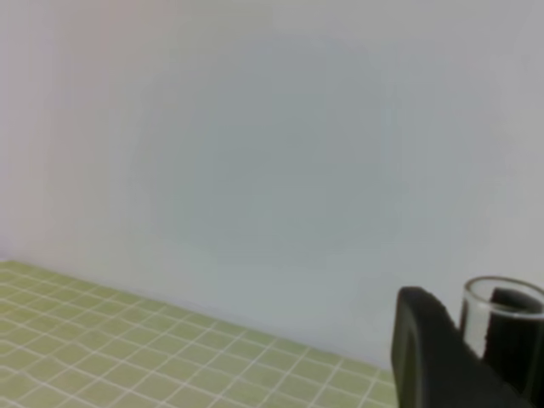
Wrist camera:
Is the point at (315, 233) nearer to the camera than the point at (24, 54), or the other way round? Answer in a sentence.
The point at (315, 233) is in front.
What is the Euclidean distance between the point at (351, 240) and the point at (159, 295), in cm? Tell me briefly.
approx 33.6 centimeters
How far away from the viewer does the point at (160, 218) sit, in cm? Answer in a sentence.
The point at (160, 218) sits about 77.4 centimeters away.
